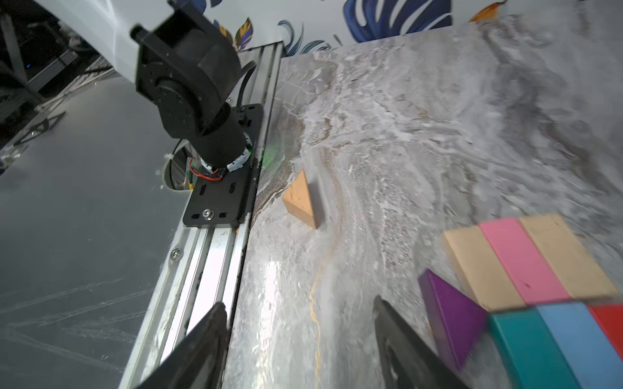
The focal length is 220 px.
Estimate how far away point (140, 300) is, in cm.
21.9
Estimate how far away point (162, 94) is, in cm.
18.5
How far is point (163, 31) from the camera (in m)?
0.18
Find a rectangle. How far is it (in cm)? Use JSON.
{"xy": [537, 284], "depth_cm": 15.8}
